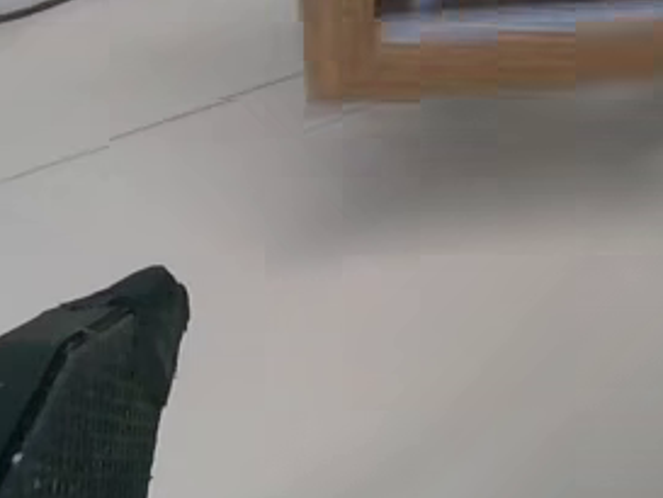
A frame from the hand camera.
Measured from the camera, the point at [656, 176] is 26.2 centimetres away.
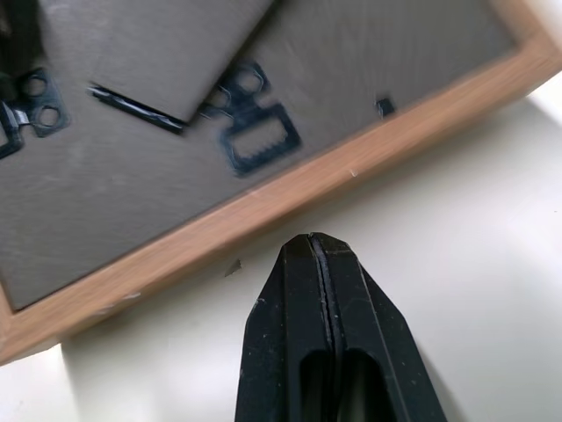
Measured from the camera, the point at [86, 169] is 9.5 centimetres away.
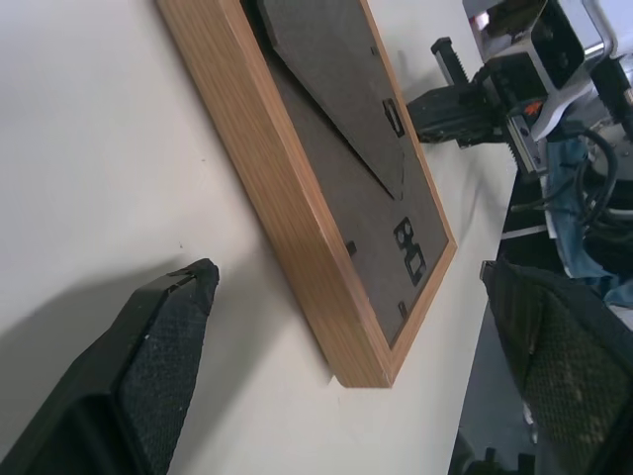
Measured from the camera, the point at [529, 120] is 25.8 centimetres away.
